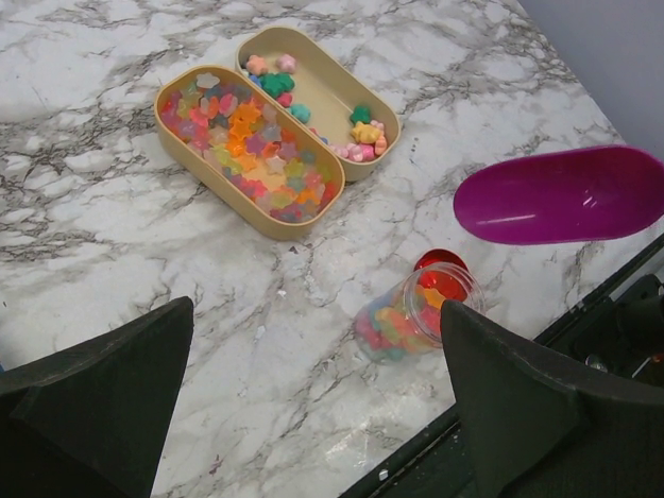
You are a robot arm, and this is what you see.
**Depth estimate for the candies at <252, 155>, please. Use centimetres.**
around 42.5 cm

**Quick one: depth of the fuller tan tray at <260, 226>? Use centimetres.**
around 39.0 cm

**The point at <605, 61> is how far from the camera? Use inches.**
around 26.4 in

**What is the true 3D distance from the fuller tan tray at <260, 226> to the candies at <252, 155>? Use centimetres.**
around 8.3 cm

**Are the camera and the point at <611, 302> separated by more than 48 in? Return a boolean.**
false

